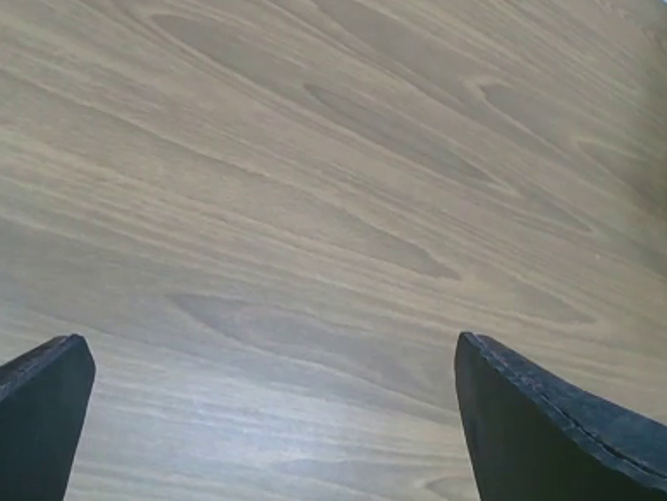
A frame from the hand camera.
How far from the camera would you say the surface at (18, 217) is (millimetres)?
284 mm
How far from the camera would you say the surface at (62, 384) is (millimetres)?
131 mm
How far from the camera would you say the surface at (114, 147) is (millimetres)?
318 mm
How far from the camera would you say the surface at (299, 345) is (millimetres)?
347 mm
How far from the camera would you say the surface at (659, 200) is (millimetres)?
596 mm
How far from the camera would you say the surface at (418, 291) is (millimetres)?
405 mm
